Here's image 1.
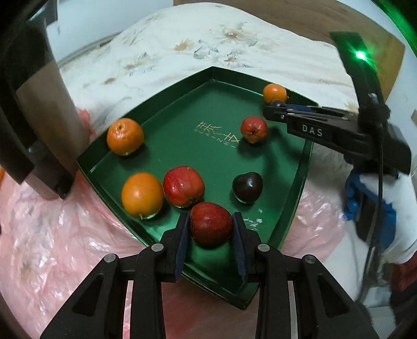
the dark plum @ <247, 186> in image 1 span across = 3 cm
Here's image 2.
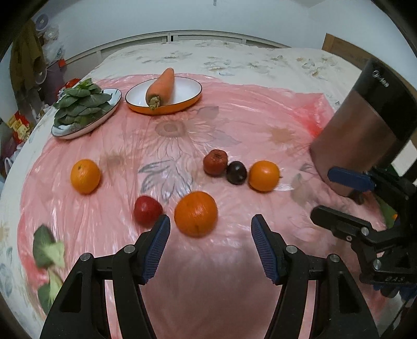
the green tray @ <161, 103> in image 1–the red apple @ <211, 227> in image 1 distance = 20 cm
